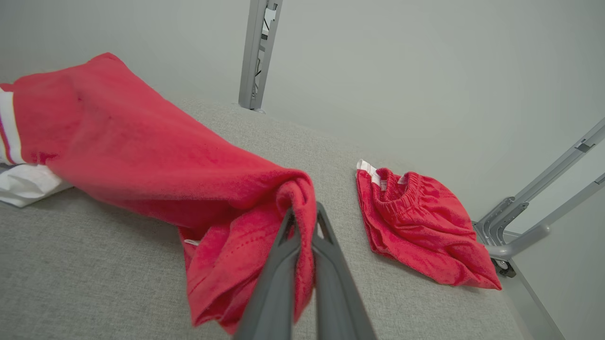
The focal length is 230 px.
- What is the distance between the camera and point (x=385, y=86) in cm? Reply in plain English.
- Depth: 63.9 cm.
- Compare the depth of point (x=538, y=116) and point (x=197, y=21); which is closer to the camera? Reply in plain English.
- Point (x=197, y=21) is closest.
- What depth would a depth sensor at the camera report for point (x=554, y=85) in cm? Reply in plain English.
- Approximately 60.3 cm.
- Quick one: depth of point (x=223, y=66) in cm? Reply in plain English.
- 61.6 cm, roughly.
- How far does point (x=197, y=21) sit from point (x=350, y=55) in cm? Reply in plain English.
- ~38.2 cm
